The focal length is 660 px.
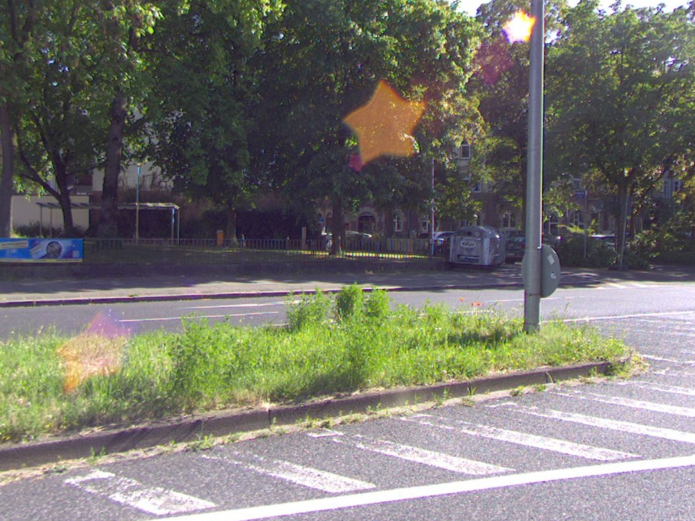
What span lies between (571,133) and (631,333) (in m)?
22.3

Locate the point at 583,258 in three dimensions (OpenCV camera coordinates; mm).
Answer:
(9793, -133, 28983)

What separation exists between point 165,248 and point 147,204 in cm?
2340

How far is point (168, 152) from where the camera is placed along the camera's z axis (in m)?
27.0

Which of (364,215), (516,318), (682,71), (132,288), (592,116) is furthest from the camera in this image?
(364,215)

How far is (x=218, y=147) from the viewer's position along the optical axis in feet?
83.9

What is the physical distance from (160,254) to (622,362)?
14740 millimetres

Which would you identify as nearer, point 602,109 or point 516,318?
point 516,318

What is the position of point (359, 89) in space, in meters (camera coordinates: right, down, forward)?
(0.38, -5.86, 23.30)

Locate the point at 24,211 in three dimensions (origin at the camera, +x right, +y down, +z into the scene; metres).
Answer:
(-22.86, -3.27, 44.12)

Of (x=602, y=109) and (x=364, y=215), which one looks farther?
(x=364, y=215)

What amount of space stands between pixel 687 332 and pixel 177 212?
38540 millimetres

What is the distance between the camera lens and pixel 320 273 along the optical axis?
20.1m

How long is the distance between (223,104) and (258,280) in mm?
6969

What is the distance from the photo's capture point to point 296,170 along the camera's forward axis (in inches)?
934

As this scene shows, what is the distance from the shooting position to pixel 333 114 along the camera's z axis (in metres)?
23.4

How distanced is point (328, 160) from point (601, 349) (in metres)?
16.4

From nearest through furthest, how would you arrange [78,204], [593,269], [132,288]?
[132,288], [593,269], [78,204]

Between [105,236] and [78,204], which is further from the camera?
[78,204]

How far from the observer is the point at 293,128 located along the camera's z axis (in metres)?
24.7

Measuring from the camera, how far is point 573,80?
97.3 ft

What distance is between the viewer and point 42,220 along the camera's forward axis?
44.1 meters

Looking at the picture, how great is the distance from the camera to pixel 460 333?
709 cm
